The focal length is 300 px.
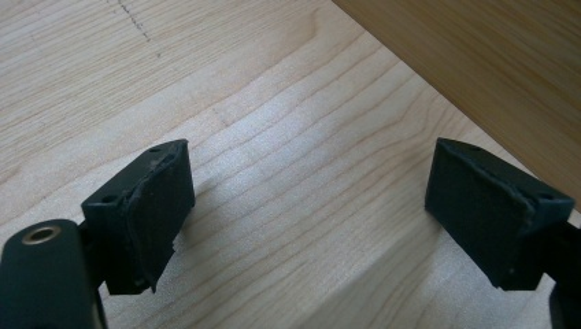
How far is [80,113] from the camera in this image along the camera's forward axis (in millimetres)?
114

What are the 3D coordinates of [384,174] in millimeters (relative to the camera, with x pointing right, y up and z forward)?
(33, -4, 104)

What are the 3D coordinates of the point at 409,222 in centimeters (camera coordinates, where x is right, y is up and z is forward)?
(3.9, -1.9, 9.7)

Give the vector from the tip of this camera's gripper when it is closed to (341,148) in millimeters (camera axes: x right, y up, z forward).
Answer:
(14, 1, 1)

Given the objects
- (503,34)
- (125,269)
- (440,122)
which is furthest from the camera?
(440,122)

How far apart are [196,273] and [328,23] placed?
0.116m

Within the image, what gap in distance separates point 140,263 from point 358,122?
8.5 centimetres

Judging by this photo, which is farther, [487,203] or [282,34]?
[282,34]

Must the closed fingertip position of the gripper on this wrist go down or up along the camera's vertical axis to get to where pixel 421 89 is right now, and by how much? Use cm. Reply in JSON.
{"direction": "up", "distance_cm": 2.6}

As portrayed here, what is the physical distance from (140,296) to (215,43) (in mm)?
102

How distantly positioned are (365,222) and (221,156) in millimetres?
55

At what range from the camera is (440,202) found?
0.085 m

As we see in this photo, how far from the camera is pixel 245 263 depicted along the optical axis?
9.2cm

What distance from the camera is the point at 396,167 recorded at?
0.105m

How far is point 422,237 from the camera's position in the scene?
9.5 centimetres

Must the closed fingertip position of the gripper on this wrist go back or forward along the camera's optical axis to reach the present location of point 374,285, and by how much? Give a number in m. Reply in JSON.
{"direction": "back", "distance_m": 0.018}

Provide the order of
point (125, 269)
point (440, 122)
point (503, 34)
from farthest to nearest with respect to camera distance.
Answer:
point (440, 122)
point (503, 34)
point (125, 269)

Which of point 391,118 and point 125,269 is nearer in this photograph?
point 125,269

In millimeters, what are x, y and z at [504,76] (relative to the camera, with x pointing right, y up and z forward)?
(68, 28, 94)

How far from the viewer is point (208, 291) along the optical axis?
0.290 ft

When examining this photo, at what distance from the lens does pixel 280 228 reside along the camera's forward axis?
9.6 centimetres

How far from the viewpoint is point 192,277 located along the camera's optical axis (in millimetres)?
90

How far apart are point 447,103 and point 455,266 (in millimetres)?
62

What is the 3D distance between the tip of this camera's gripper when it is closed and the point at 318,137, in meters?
0.008

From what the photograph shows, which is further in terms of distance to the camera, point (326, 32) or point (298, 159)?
point (326, 32)

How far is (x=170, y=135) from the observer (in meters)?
0.110

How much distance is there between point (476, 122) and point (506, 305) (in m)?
0.063
